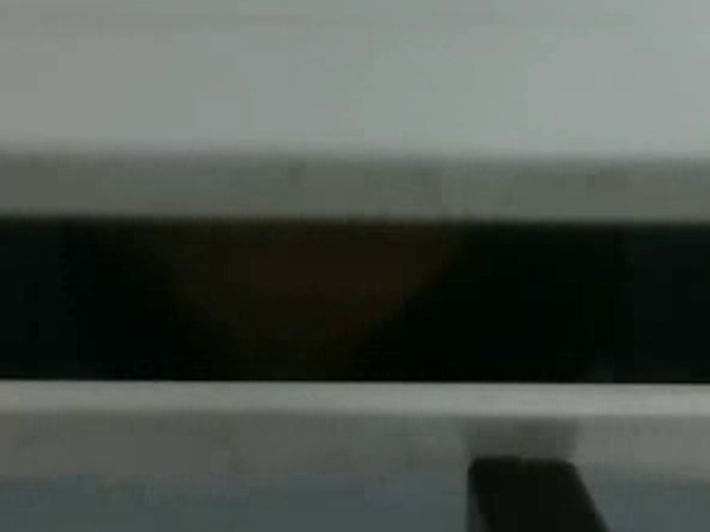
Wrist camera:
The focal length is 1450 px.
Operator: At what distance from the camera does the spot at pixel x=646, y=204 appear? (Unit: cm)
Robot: 19 centimetres
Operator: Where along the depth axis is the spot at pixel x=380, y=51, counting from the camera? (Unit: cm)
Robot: 19 centimetres
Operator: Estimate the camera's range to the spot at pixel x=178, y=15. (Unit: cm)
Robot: 19 centimetres
